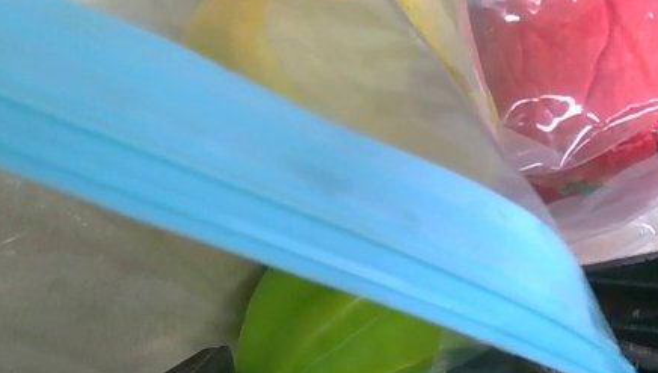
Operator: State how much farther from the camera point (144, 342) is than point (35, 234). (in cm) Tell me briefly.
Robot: 2.4 centimetres farther.
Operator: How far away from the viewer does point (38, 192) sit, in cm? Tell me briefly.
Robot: Its depth is about 13.3 centimetres.
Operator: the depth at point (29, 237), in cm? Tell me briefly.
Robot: That's 13.4 centimetres.
